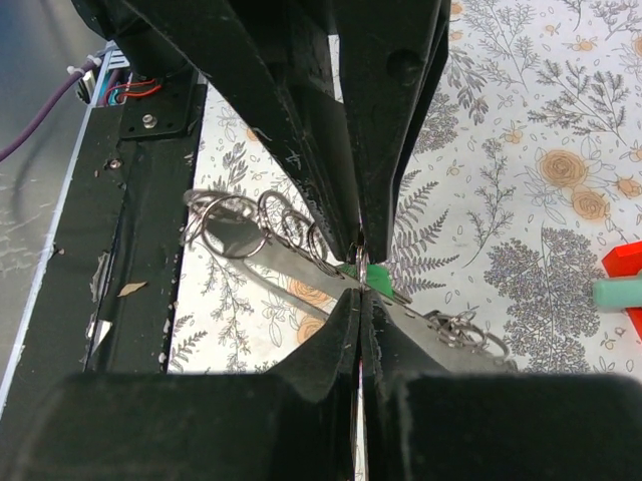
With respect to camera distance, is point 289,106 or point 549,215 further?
point 549,215

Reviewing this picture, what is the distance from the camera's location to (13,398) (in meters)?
0.35

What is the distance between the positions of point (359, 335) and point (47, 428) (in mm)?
77

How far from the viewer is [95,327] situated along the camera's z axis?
0.37 meters

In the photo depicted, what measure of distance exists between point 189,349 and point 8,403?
142mm

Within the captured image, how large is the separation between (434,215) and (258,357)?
7.20 inches

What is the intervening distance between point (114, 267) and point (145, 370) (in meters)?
0.10

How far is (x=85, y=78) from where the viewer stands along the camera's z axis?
1.674 ft

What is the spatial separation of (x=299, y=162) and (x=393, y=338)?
5.5cm

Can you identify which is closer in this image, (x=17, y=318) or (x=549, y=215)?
(x=549, y=215)

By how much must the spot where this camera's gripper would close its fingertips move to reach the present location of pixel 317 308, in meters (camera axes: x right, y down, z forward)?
(-0.016, 0.034, 0.196)

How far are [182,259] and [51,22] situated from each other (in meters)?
0.40

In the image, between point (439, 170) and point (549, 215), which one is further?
point (439, 170)

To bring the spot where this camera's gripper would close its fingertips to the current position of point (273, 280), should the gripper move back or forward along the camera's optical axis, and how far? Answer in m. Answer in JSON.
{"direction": "forward", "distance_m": 0.214}

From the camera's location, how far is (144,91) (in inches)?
18.68

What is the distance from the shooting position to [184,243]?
0.39 meters

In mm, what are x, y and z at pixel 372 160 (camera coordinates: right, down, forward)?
(14, -21, 115)

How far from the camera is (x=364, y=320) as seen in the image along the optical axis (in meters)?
0.11

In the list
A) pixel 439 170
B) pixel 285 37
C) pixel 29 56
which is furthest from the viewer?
pixel 29 56

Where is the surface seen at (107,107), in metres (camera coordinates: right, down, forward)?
(-0.224, -0.141, 0.483)

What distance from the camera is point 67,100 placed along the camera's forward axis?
50.0 centimetres

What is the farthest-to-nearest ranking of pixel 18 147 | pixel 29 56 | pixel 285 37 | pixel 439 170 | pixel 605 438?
pixel 29 56, pixel 18 147, pixel 439 170, pixel 285 37, pixel 605 438

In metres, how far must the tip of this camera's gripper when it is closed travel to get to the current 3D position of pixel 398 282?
0.20

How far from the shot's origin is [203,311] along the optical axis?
361mm

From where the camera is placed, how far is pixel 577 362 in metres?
0.29

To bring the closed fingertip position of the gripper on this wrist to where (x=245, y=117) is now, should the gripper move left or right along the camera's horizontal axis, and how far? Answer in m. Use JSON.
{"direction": "left", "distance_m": 0.033}

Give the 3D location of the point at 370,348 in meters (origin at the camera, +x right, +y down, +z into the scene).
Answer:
(0.011, 0.023, 0.093)
